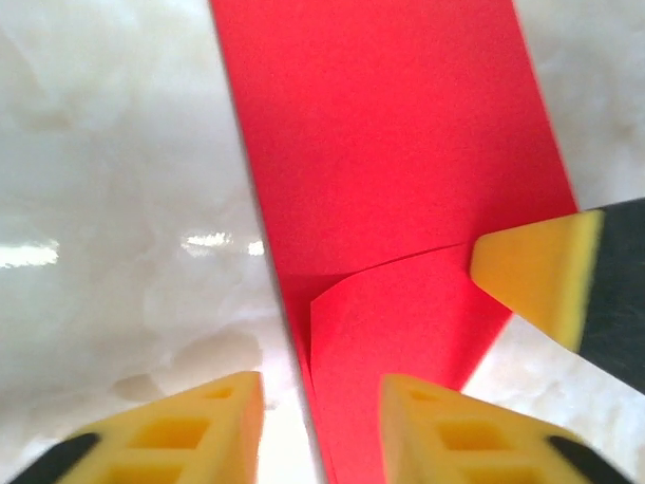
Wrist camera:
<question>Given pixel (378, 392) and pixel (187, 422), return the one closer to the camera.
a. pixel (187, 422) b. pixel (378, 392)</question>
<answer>a.</answer>
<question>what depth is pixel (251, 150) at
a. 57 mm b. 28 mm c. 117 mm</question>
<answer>c.</answer>
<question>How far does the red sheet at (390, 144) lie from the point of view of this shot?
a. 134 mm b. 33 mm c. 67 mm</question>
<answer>a.</answer>
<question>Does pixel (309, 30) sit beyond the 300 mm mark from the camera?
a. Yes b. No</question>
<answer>b.</answer>
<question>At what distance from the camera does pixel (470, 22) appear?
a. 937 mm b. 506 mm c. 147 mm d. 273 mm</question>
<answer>c.</answer>
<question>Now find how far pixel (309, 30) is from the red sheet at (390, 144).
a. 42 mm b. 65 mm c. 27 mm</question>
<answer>a.</answer>
